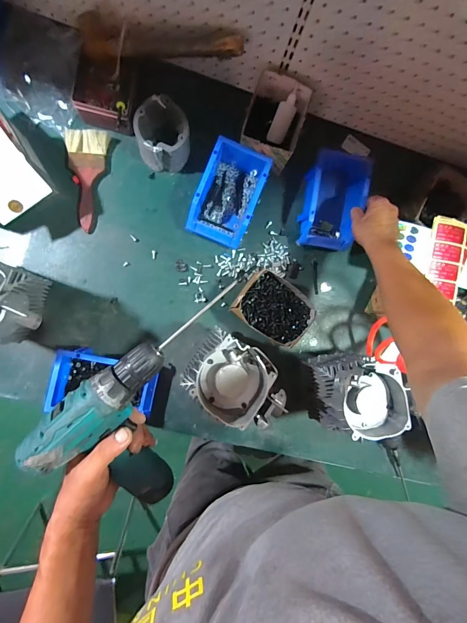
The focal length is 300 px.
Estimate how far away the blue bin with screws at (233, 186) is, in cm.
61.8
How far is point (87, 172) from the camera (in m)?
0.600
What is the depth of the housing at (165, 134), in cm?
60.6
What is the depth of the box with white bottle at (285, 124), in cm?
61.7
